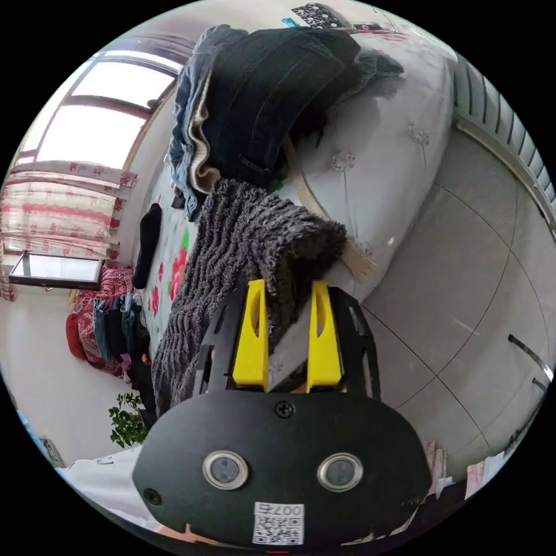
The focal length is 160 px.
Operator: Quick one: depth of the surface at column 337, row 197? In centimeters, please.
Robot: ~16.5 cm
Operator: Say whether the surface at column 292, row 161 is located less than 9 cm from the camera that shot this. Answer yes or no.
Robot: no
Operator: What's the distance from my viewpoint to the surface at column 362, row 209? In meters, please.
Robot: ~0.151 m
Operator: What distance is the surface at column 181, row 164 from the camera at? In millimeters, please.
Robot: ~242 mm
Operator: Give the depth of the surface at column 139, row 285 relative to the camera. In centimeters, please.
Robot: ~79.6 cm
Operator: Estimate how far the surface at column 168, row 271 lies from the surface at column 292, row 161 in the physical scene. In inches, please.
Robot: ~20.5 in
